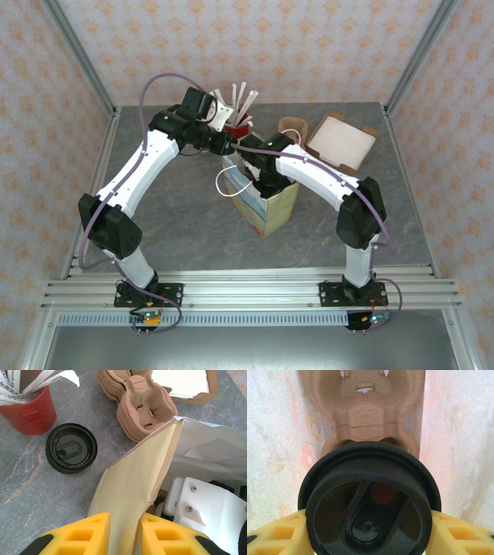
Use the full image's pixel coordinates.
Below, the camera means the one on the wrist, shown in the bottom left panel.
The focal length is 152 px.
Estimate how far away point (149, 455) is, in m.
0.10
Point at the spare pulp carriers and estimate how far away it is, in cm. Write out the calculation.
Location: (144, 408)
Opposite edges: (117, 406), (159, 384)
Size in the image = sqrt((159 - 117)**2 + (406 - 384)**2) = 47 px
Physical size ~ 9.5 cm
Depth = focal length * physical size / size in the image = 152 * 9.5 / 47 = 30.7 cm
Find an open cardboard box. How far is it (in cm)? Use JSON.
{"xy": [200, 395], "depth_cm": 40.1}
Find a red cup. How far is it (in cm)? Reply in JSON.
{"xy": [31, 416], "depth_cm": 24.0}
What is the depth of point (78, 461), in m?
0.29
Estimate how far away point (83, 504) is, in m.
0.32
